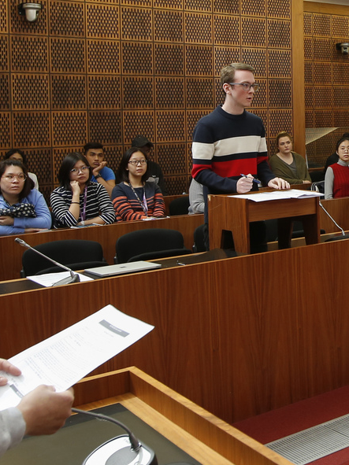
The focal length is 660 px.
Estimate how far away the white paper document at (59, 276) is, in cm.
306.2
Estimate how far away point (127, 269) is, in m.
3.156
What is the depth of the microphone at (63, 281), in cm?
295.9
